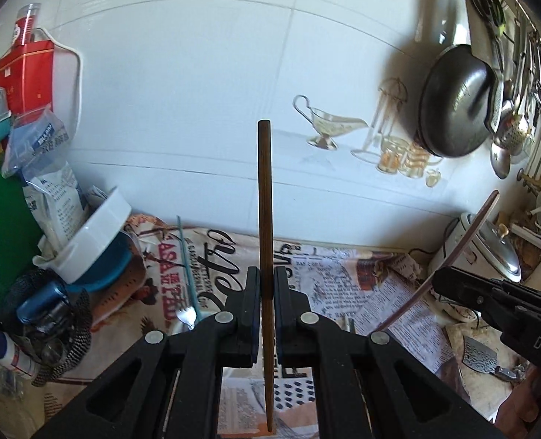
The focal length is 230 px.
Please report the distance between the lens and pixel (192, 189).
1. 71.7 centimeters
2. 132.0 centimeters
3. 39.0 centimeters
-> 3
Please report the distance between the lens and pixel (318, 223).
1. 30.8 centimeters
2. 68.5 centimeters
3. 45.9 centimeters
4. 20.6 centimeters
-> 3
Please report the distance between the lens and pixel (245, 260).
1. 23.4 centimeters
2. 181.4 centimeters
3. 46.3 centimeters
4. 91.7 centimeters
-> 3
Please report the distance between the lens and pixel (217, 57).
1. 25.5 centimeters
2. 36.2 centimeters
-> 1
